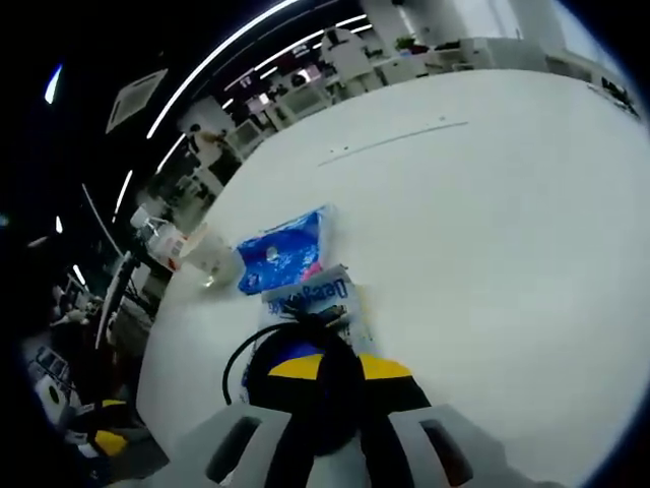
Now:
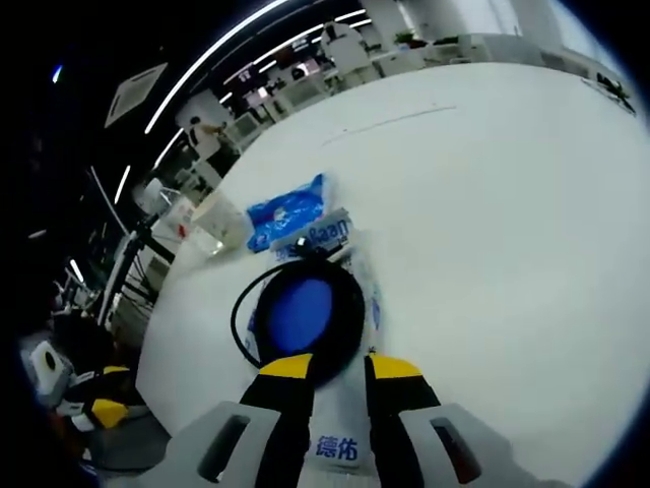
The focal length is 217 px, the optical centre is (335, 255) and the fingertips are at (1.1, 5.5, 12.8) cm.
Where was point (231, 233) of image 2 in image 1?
[222, 269]
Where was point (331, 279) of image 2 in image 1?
[328, 347]
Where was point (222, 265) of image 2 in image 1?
[216, 302]
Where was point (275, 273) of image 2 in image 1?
[267, 335]
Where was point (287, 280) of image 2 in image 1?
[280, 343]
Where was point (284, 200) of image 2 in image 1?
[277, 238]
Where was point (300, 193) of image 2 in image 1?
[294, 231]
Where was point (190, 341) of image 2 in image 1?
[186, 379]
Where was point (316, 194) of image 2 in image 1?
[311, 234]
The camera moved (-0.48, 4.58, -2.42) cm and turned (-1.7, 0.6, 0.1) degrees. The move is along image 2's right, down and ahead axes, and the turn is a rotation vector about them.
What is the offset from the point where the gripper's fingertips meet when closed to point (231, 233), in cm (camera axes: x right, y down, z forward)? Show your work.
Same point in image 1: (222, 269)
Lens distortion: too large to triangulate
Depth ≈ 29.6 cm
Right of the camera ≈ -15.5 cm
Down from the camera ≈ -3.3 cm
Offset = (right, down, depth) - fingertips = (-15.5, -3.3, 29.6) - (1.1, 5.5, 12.8) = (-16.6, -8.8, 16.8) cm
Between the fingers? no
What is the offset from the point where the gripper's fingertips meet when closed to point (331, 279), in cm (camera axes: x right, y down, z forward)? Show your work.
Same point in image 1: (328, 347)
Lens distortion: too large to triangulate
Depth ≈ 17.3 cm
Right of the camera = (x - centre x) · depth / focal length = (331 - 335) · 17.3 / 217 = -0.3 cm
Down from the camera = (y - centre y) · depth / focal length = (279 - 255) · 17.3 / 217 = 1.9 cm
Offset = (right, down, depth) - fingertips = (-0.3, 1.9, 17.3) - (1.1, 5.5, 12.8) = (-1.4, -3.6, 4.5) cm
Between the fingers? no
